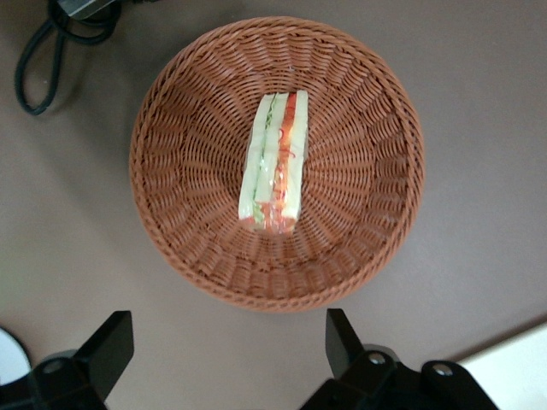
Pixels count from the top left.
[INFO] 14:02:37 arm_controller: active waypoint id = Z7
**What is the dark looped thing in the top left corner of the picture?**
It looks like a coiled black cable.

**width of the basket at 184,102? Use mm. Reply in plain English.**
Just about 294 millimeters.

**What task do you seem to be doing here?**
I seem to be picking up a wrapped sandwich from a wicker basket or placing it there.

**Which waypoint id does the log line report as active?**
Z7

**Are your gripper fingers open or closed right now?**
They are open, with a wide gap between them.

